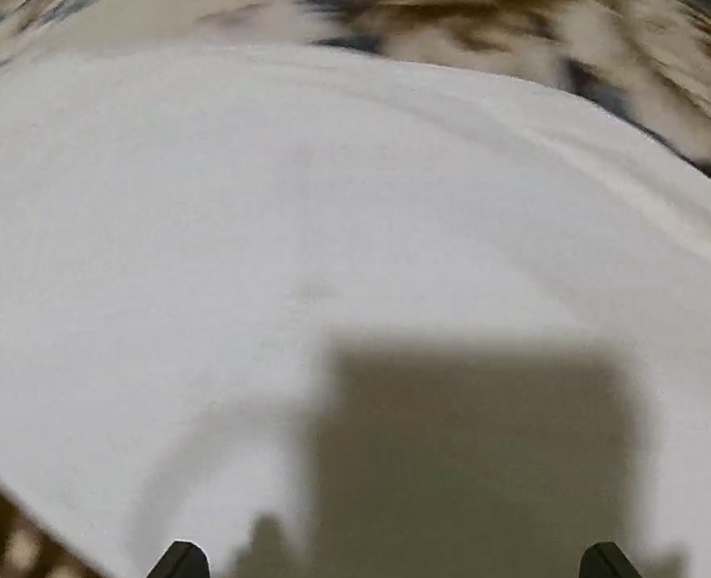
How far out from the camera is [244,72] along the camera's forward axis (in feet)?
0.703

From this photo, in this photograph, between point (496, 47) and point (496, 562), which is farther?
point (496, 47)

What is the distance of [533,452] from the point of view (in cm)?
14.6

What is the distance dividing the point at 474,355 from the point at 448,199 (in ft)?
0.196

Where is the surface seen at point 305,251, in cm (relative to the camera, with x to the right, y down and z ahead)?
(-1.7, -1.3, 17.7)

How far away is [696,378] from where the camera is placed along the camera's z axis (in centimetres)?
14.8

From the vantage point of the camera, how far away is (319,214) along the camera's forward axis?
0.183 m

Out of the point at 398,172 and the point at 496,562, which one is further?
the point at 398,172

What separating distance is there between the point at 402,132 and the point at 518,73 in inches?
2.69

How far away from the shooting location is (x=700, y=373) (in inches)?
5.85

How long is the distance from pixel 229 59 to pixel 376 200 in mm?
110

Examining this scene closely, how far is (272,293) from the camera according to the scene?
171 millimetres

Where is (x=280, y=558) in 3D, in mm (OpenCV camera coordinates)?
(-25, 81, 138)

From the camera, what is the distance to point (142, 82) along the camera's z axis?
0.717ft

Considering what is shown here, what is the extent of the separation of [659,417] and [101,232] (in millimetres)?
221

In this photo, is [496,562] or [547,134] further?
[547,134]

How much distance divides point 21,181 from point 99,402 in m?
0.128

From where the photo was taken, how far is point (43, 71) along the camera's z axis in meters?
0.235

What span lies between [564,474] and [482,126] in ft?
0.450

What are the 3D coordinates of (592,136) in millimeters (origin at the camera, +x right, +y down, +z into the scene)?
(94, -68, 185)

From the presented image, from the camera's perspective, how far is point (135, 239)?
0.184 m
